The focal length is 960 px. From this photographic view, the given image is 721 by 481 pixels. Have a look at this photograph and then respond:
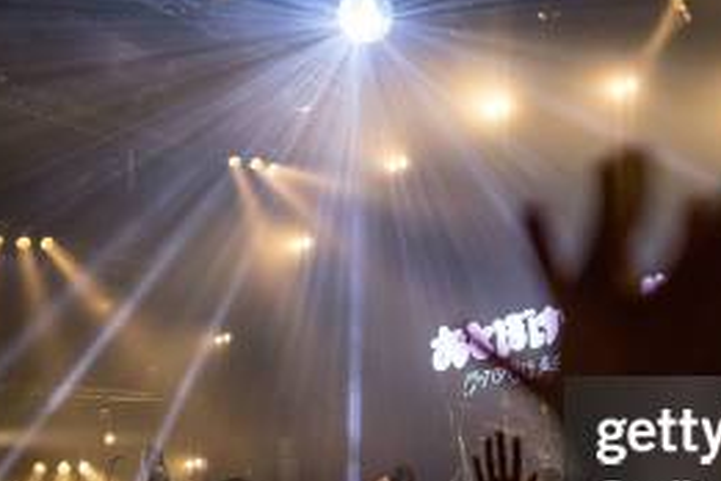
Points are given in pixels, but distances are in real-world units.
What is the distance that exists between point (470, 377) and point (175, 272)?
5.92 m

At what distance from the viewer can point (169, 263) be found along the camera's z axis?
57.4ft

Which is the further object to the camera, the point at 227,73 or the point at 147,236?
the point at 147,236

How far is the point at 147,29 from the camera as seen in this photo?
11668 millimetres

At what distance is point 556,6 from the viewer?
11688 mm

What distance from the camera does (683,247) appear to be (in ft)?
3.73

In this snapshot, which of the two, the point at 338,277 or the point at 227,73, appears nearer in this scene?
the point at 227,73

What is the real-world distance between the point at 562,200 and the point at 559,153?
73cm

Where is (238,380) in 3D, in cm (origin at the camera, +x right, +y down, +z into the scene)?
(-232, 269, 1859)

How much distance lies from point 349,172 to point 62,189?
469 cm

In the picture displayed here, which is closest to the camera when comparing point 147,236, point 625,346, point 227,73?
point 625,346

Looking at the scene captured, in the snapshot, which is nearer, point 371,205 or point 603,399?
point 603,399

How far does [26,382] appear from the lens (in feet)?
53.5

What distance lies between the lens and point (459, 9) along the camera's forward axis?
12197mm

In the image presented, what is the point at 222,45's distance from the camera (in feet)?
40.8

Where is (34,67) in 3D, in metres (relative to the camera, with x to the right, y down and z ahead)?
(-3.85, -2.04, 11.72)

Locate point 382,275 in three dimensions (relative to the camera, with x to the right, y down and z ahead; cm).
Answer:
(41, 63, 1735)

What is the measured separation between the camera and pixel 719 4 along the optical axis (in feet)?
34.8

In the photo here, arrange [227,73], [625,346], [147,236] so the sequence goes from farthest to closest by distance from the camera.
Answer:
[147,236], [227,73], [625,346]

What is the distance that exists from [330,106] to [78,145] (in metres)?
3.73

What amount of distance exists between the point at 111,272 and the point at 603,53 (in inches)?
358

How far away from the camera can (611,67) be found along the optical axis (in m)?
12.8

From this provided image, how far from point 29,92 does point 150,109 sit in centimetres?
189
